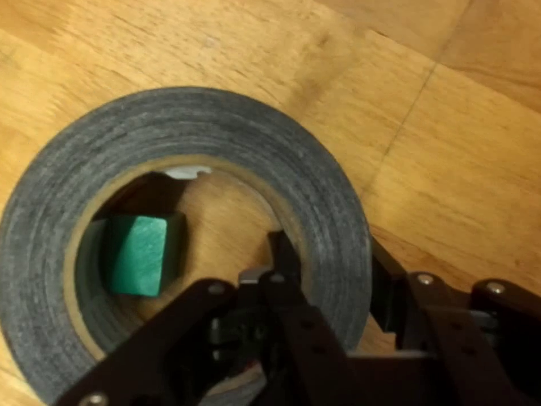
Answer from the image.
> If you measured straight from the tape at (32, 254) to the point at (150, 160) with a ruler, what would you get in inches? Answer "can't see it" if you can't see it.
about 2.1 inches
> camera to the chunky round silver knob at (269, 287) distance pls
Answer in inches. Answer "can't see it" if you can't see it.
can't see it
> Which of the point at (442, 254) and the green block is at the greater distance from the camera? Answer "can't see it" if you can't see it.
the point at (442, 254)
> How far from the point at (498, 96) is the point at (429, 240) in inches?
about 2.7 inches
